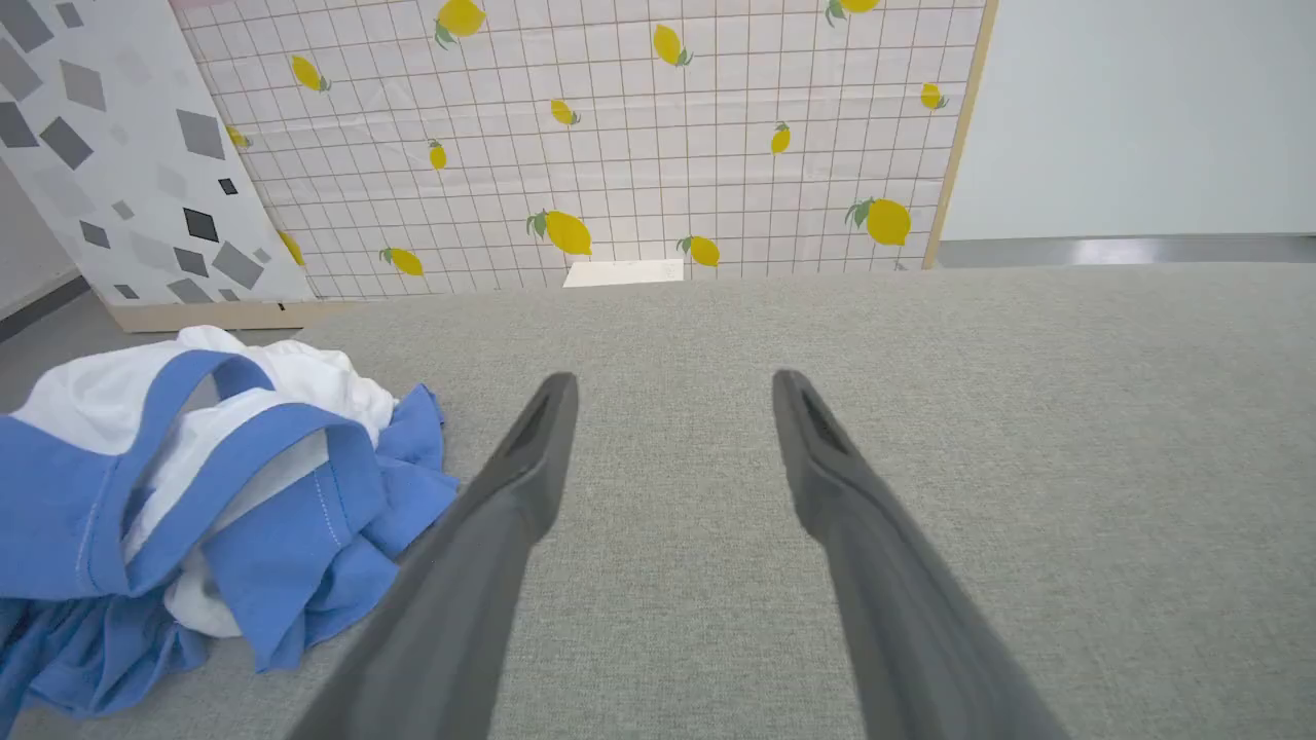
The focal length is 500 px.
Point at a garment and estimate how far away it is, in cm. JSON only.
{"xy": [157, 484], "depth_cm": 18.5}
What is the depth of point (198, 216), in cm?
94.0
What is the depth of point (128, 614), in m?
0.19
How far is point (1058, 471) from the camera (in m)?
0.25
